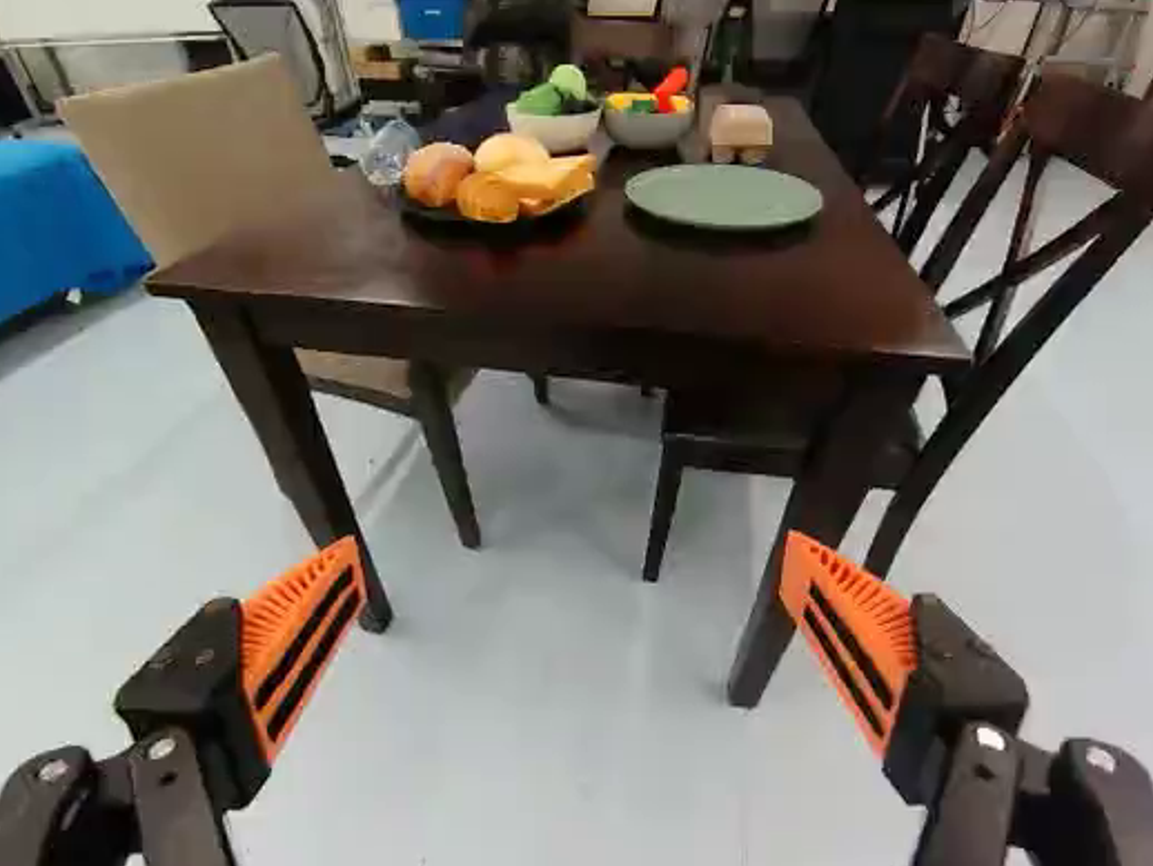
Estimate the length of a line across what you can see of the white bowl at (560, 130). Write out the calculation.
True size: about 14.0 cm
Endpoints: (510, 129), (594, 131)
Apparent size = sqrt((594 - 510)^2 + (131 - 129)^2) = 84 px
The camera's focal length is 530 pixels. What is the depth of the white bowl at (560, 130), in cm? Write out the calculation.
Distance from the camera = focal length * true size / apparent size = 530 * 14.0 / 84 = 88.3 cm
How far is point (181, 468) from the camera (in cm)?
130.9
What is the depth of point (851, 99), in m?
2.876
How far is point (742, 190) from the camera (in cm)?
72.2
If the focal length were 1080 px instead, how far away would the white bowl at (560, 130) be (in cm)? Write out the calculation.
Distance from the camera = focal length * true size / apparent size = 1080 * 14.0 / 84 = 180.0 cm
